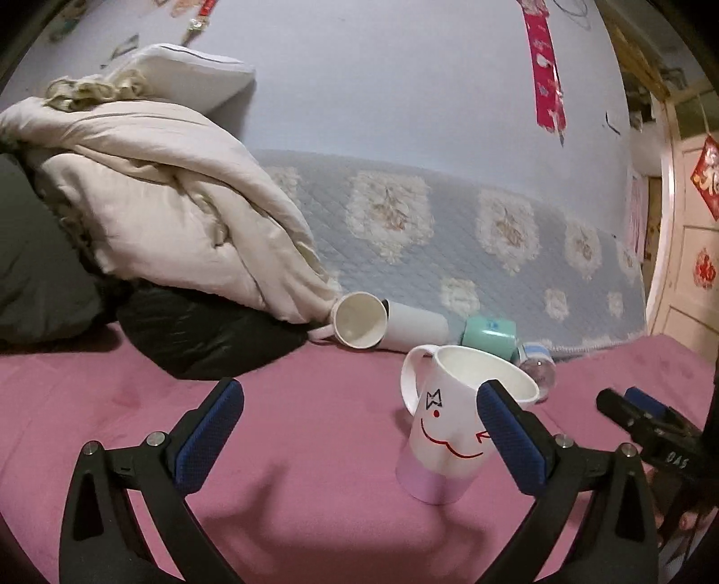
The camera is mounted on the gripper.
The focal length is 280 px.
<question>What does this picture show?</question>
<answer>A gripper with blue-padded jaws faces a white and pink mug with a face drawn on it, standing on a pink surface in a home with bedding and other cups behind it.</answer>
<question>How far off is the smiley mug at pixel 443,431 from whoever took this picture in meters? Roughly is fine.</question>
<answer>0.14 metres</answer>
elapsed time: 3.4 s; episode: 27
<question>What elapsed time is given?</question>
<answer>The elapsed time given is 3.4 s.</answer>
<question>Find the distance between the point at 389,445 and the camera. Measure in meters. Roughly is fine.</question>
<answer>0.22 metres</answer>
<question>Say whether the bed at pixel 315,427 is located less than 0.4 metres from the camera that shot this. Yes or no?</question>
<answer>yes</answer>
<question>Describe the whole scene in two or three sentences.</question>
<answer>A pink cloth-covered surface fills the foreground, with a gripper's dark jaws reaching in from the bottom edge. A mug stands upright on it while several other drinking vessels lie on their sides farther back, near a pile of bedding on the left. Behind them are a quilted grey-blue panel with floral patterns, a pale wall with red decorations, and a door on the right.</answer>
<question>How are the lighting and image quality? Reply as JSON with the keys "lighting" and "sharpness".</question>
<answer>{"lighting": "soft indoor light with faint shadows", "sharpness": "slightly soft but objects are recognizable"}</answer>
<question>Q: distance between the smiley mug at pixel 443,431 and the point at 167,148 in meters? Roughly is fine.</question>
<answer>0.38 metres</answer>
